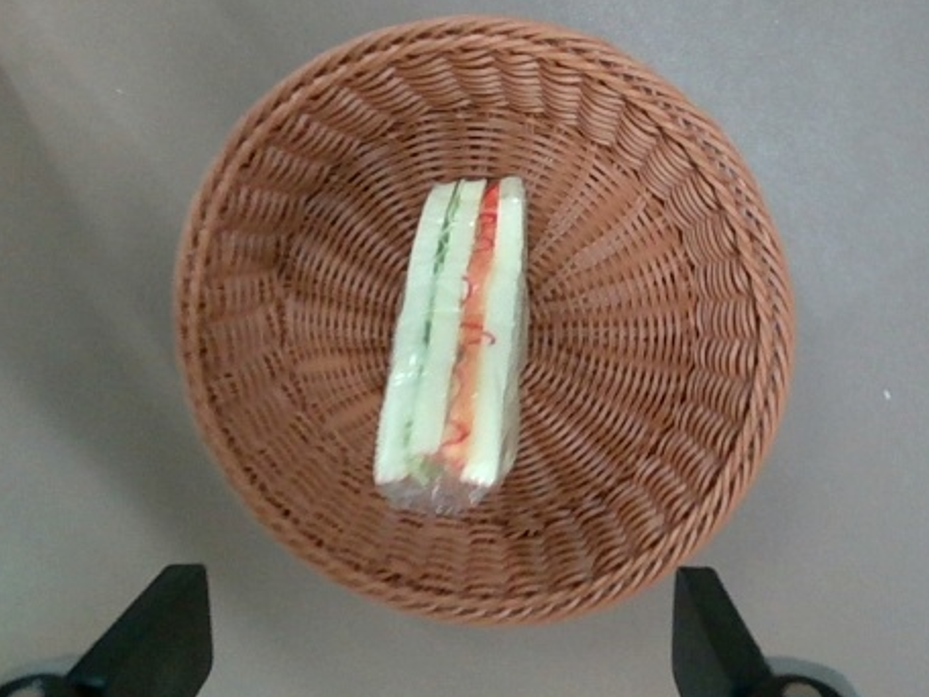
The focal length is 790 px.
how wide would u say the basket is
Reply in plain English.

I'd say 0.289 metres.

